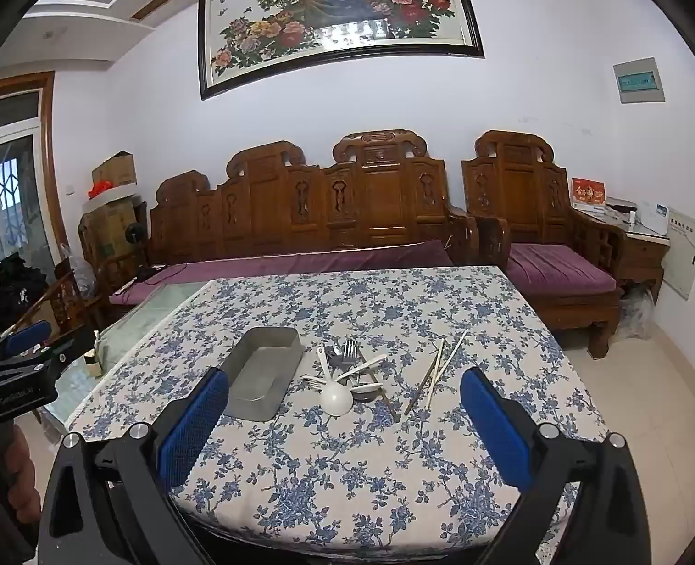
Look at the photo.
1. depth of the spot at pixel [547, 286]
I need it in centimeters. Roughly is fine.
90 centimeters.
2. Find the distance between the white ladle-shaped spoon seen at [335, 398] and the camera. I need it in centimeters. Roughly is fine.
43 centimeters.
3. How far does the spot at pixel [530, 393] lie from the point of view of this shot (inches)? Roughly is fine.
15 inches.
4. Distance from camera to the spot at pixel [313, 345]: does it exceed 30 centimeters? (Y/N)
Y.
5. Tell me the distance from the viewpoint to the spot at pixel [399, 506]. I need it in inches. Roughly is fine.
10 inches.
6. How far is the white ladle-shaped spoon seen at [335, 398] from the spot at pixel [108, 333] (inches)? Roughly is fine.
35 inches.
